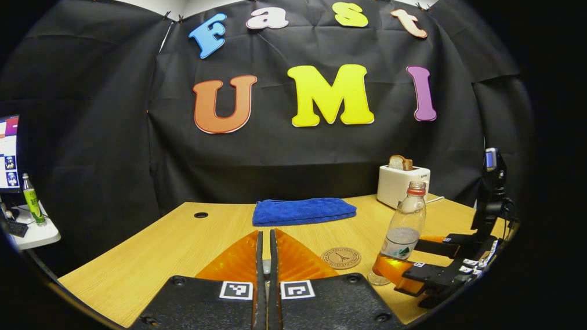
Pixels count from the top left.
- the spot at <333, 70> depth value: 65.1 centimeters
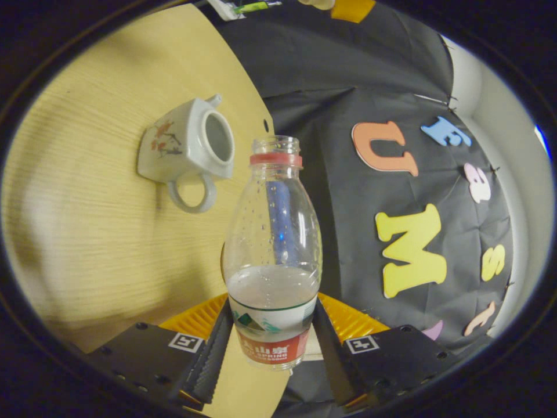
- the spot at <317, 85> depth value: 64.6 centimeters
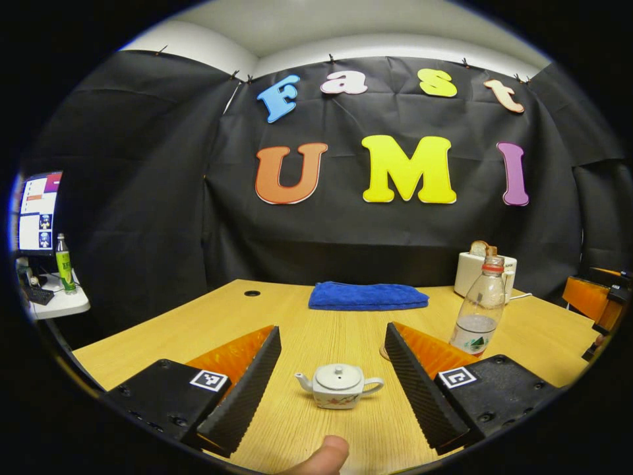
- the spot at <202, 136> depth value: 77.8 centimeters
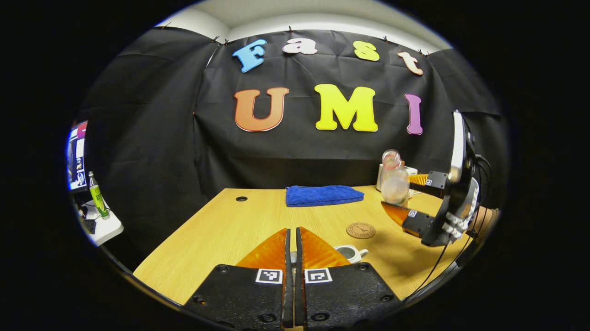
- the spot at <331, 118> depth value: 68.2 centimeters
